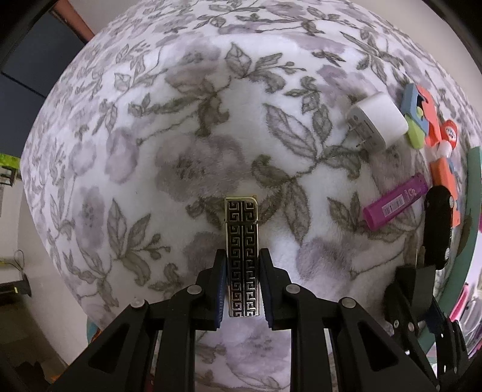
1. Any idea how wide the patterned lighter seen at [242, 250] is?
About 19mm, judging by the image.
